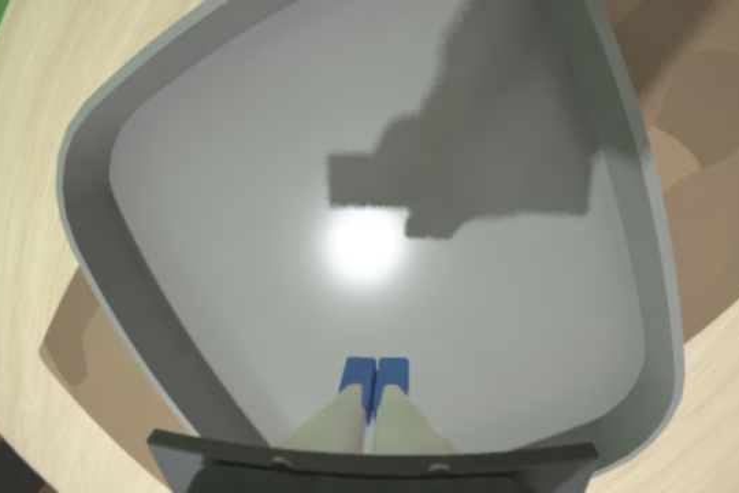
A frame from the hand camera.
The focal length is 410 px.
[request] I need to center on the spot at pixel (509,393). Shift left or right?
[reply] I'd say right.
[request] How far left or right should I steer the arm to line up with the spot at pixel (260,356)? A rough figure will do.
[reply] Looks like 0.08 meters left.
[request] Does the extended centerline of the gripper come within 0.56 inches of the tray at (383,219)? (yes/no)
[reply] no
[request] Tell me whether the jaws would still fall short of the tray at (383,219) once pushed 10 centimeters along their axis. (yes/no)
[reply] no
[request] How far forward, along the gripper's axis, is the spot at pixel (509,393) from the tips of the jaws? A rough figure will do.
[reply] Something like 0.07 meters.
